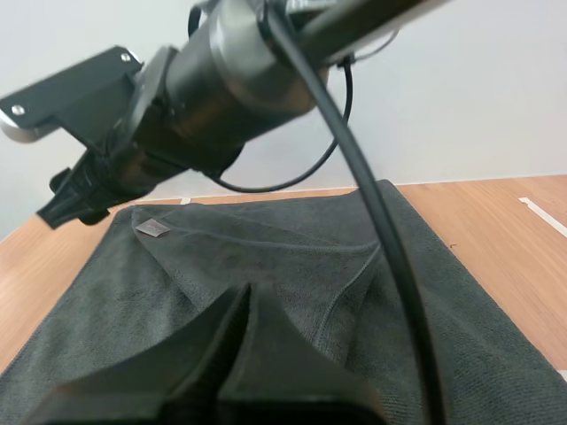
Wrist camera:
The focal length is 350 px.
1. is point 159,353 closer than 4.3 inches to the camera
yep
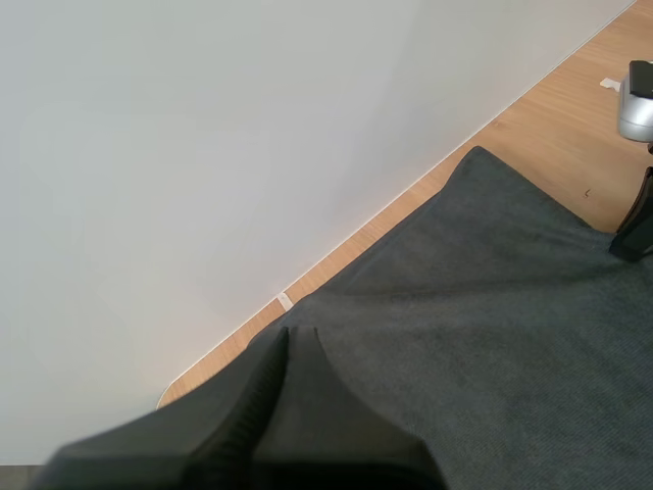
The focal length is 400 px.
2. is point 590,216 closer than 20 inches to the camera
yep
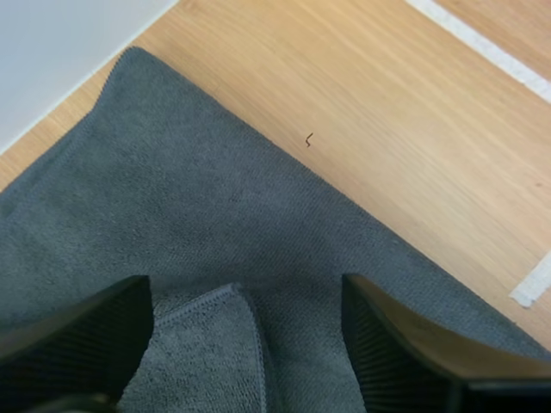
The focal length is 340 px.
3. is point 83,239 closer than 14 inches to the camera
yep
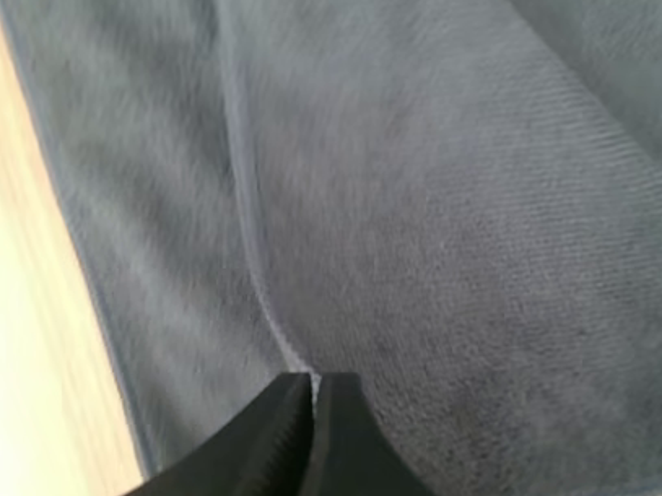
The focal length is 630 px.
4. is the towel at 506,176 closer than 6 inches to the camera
nope
